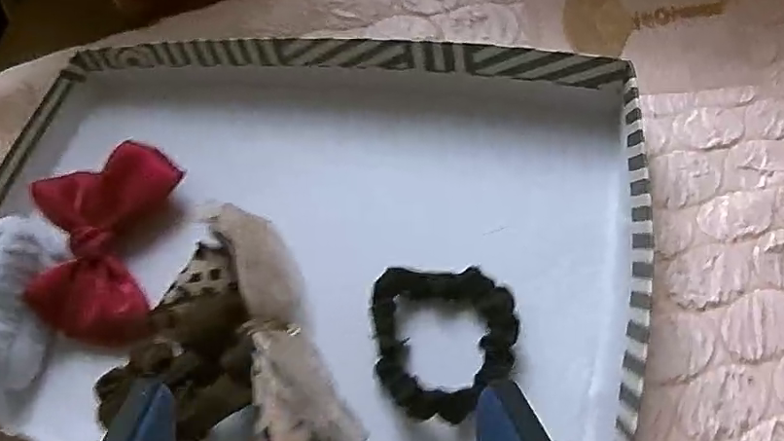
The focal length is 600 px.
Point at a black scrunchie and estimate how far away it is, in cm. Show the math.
Pixel: (475, 288)
Edges: (378, 346), (514, 344)
Span in pixels = √((514 - 378)² + (346 - 344)²) = 136 px
True span ≈ 5.2 cm
Distance from the camera = focal length × true span / span in pixels = 600 × 5.2 / 136 = 22.9 cm
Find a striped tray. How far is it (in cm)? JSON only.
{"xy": [383, 152], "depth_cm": 28.7}
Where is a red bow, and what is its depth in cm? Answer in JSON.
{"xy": [86, 297], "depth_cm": 26.9}
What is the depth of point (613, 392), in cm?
19.0
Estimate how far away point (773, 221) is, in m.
0.218
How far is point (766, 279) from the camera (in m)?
0.207
